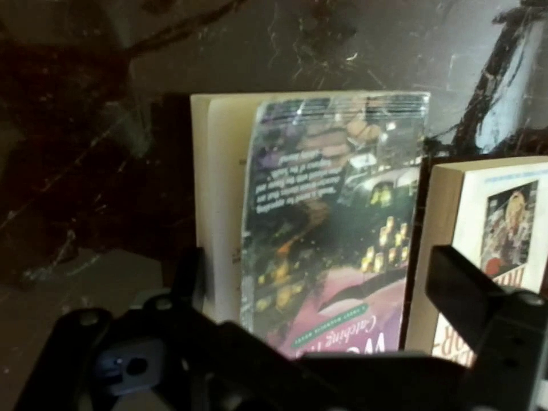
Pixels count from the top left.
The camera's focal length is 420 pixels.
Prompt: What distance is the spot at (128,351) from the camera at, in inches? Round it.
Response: 4 inches.

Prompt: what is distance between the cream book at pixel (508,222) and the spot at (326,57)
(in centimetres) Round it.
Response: 16 centimetres.

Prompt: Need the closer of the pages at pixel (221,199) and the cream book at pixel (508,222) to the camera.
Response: The pages.

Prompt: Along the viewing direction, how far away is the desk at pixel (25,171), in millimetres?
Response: 134 millimetres.

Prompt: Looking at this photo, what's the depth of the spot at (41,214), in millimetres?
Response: 140 millimetres.

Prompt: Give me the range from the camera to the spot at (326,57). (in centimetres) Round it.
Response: 18 centimetres.

